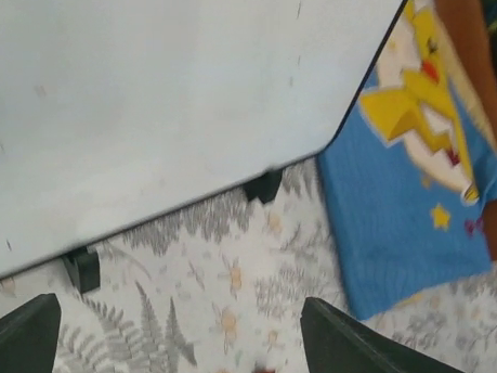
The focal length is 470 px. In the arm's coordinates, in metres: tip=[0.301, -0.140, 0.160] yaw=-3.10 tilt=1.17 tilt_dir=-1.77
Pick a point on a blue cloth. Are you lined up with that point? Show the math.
Blue cloth: at (405, 255)
Spot straight below the gripper: (57, 329)
Error right in the image: about 0.312 m
Error up in the image: about 0.076 m
Image right, in the arm's axes = (cos(yaw), sin(yaw)) = (cos(-3.10), sin(-3.10)) = (-0.999, -0.042)
Image up, in the arm's axes = (-sin(yaw), cos(yaw)) = (0.042, -0.999)
Move = error right * image right + error up * image up = 0.312 * (-0.999, -0.042) + 0.076 * (0.042, -0.999) = (-0.308, -0.089) m
Goal = tip + move = (0.301, -0.140) + (-0.308, -0.089) = (-0.007, -0.229) m
Distance to move = sqrt((-0.308)^2 + (-0.089)^2) = 0.321 m
Lined up (within 0.02 m)? 0.321 >= 0.02, so no
